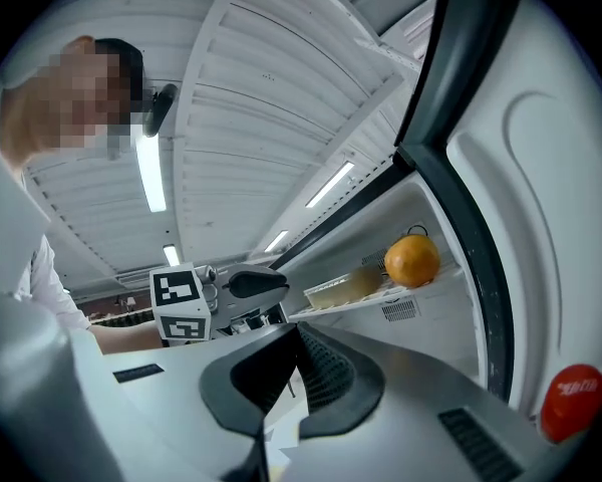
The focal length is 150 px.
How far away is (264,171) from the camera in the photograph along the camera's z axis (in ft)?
7.177

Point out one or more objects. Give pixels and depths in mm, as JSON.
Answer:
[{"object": "orange", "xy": [411, 260], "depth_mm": 138}]

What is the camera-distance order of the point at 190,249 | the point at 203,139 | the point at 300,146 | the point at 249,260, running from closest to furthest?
the point at 203,139 < the point at 300,146 < the point at 190,249 < the point at 249,260

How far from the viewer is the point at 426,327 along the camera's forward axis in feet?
0.933

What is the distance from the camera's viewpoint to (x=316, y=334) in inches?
3.26

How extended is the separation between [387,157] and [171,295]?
4149 mm

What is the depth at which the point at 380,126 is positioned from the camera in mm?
2080

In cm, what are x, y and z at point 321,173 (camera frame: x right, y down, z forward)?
(35.3, -116.1, 247.6)

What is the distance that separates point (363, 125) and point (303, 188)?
1409mm

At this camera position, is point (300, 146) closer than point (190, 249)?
Yes

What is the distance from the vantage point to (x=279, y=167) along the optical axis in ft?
7.352

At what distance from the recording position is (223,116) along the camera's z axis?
120.2 centimetres

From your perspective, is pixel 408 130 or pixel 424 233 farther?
pixel 424 233

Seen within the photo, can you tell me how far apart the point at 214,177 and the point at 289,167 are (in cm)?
116.2

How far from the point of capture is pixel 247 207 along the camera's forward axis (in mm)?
2807

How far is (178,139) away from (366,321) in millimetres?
1844

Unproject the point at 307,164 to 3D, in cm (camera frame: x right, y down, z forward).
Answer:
(11.3, -129.8, 241.7)

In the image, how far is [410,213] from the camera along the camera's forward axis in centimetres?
30.4
